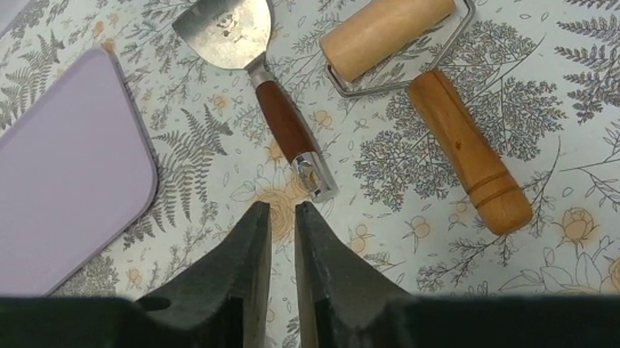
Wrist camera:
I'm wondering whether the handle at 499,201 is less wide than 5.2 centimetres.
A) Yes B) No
A

